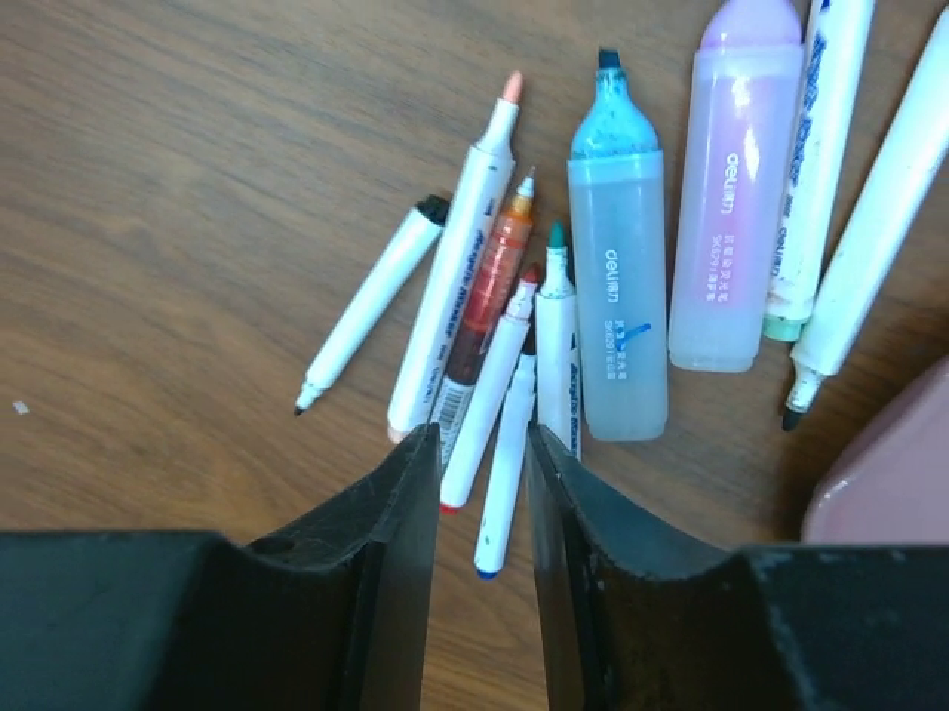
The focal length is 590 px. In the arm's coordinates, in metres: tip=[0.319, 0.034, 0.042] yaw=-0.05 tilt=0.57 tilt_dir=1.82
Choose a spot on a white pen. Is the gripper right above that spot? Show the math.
White pen: pixel (420, 228)
Spot straight below the gripper: (498, 395)
Offset right in the image ~ -0.022 m
Offset up in the image ~ 0.049 m
Image right, in the arm's axes = (cos(yaw), sin(yaw)) = (cos(-0.05), sin(-0.05)) = (0.999, -0.050)
Image up, in the arm's axes = (-sin(yaw), cos(yaw)) = (0.050, 0.999)
Move = offset right * image right + offset up * image up = -0.022 * (0.999, -0.050) + 0.049 * (0.050, 0.999) = (-0.020, 0.050) m
New position = tip + move = (0.319, 0.034) + (-0.020, 0.050) = (0.299, 0.084) m
Length of the move = sqrt((-0.020)**2 + 0.050**2) = 0.054 m
Lined up (within 0.02 m)? 0.054 >= 0.02, so no
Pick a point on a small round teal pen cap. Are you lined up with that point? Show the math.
Small round teal pen cap: pixel (558, 237)
Spot straight below the gripper: (498, 395)
Offset right in the image ~ 0.016 m
Offset up in the image ~ 0.047 m
Image right, in the arm's axes = (cos(yaw), sin(yaw)) = (cos(-0.05), sin(-0.05)) = (0.999, -0.050)
Image up, in the arm's axes = (-sin(yaw), cos(yaw)) = (0.050, 0.999)
Move = offset right * image right + offset up * image up = 0.016 * (0.999, -0.050) + 0.047 * (0.050, 0.999) = (0.018, 0.046) m
New position = tip + move = (0.319, 0.034) + (0.018, 0.046) = (0.337, 0.080) m
Length of the move = sqrt(0.018**2 + 0.046**2) = 0.049 m
Lined up (within 0.02 m)? 0.049 >= 0.02, so no
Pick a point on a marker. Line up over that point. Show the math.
Marker: pixel (914, 147)
Spot straight below the gripper: (498, 395)
Offset right in the image ~ 0.097 m
Offset up in the image ~ 0.071 m
Image right, in the arm's axes = (cos(yaw), sin(yaw)) = (cos(-0.05), sin(-0.05)) = (0.999, -0.050)
Image up, in the arm's axes = (-sin(yaw), cos(yaw)) = (0.050, 0.999)
Move = offset right * image right + offset up * image up = 0.097 * (0.999, -0.050) + 0.071 * (0.050, 0.999) = (0.100, 0.066) m
New position = tip + move = (0.319, 0.034) + (0.100, 0.066) = (0.419, 0.100) m
Length of the move = sqrt(0.100**2 + 0.066**2) = 0.120 m
Lined up already (within 0.02 m)? 0.120 >= 0.02, so no
